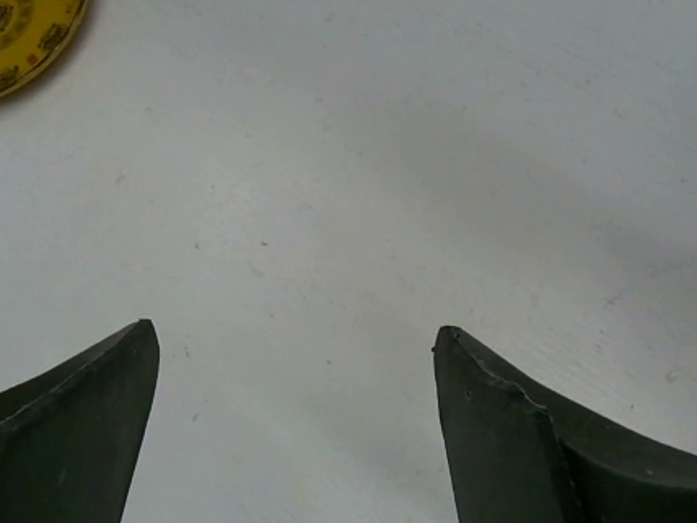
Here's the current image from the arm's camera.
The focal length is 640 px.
Point 308,377 is at a depth of 30.6 centimetres.
Judging by eye, point 334,390 is 30.1 centimetres from the camera.
The distance from the camera to point 240,468 comes out to 29.8 centimetres.
